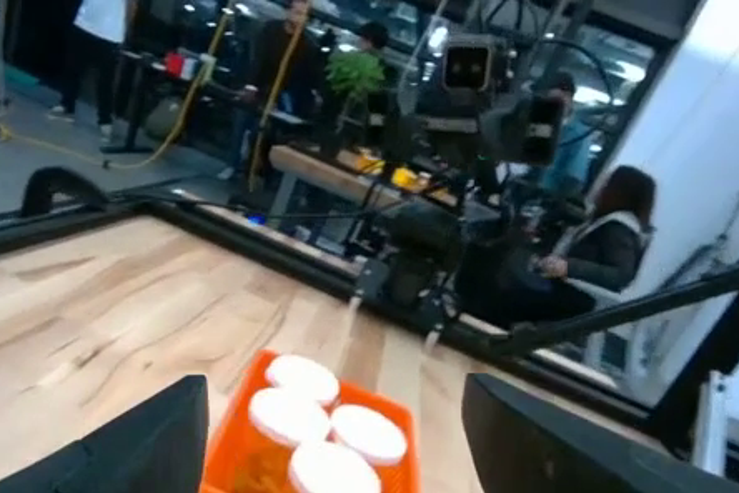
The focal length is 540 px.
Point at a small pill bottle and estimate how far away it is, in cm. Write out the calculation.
Location: (297, 373)
Opposite edges: (272, 364), (338, 393)
Size in pixels = sqrt((338 - 272)**2 + (393 - 364)**2) = 72 px
Actual size ~ 4.4 cm
Distance = focal length * actual size / size in pixels = 540 * 4.4 / 72 = 33.0 cm
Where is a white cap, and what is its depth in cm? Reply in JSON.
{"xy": [333, 477], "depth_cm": 25.5}
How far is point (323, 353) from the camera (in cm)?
54.1
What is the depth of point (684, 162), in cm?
321.6
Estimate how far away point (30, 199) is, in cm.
62.4
